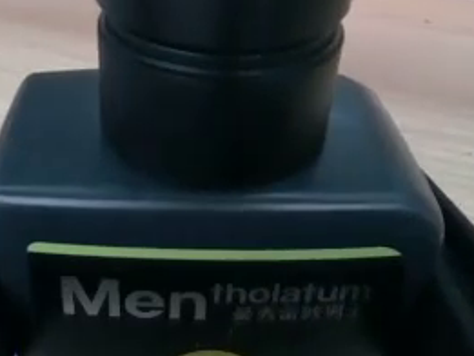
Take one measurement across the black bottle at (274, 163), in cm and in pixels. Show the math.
Actual size ≈ 6.6 cm
Opposite edges: (12, 108), (433, 197)
Size in pixels = √((433 − 12)² + (197 − 108)²) = 430 px
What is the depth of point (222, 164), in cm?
8.0
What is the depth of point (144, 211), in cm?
8.0
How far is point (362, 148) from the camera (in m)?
0.091
